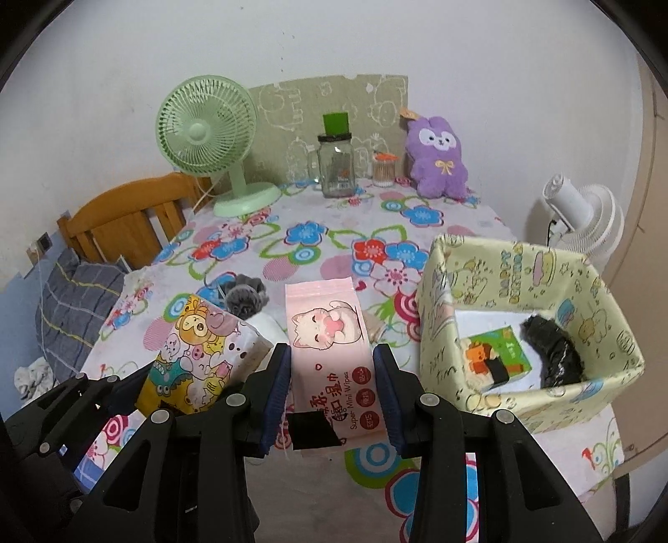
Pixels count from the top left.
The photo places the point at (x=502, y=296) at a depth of 224 mm.
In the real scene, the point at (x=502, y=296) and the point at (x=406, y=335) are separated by 111 mm, point to point.
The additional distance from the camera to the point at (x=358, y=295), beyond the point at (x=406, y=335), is 50 mm.
